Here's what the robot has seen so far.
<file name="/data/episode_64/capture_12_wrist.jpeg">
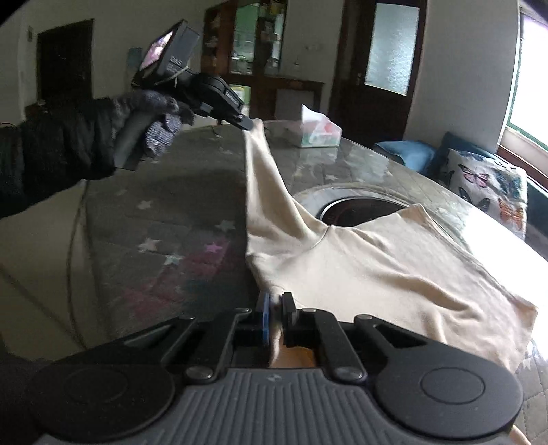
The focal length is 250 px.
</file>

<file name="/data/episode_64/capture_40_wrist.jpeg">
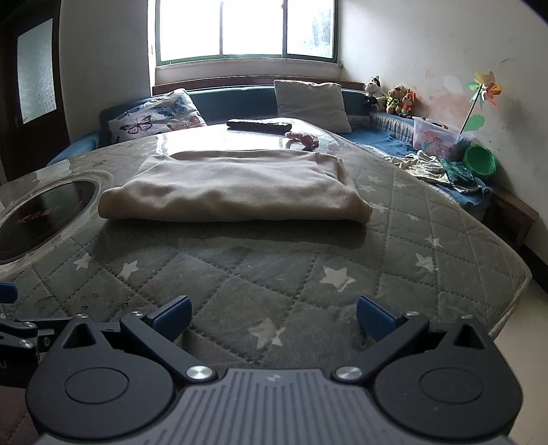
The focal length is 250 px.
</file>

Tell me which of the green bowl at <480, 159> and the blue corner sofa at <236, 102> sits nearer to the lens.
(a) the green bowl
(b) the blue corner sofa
(a) the green bowl
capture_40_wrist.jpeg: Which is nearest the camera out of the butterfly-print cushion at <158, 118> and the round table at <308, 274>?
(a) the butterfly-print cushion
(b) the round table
(b) the round table
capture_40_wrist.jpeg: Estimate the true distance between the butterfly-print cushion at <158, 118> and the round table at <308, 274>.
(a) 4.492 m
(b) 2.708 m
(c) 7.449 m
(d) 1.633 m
(d) 1.633 m
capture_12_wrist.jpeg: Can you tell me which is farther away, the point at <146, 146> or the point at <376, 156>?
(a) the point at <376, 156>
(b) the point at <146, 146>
(a) the point at <376, 156>
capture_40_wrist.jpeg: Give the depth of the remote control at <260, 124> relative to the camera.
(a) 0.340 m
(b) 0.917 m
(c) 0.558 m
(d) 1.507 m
(c) 0.558 m
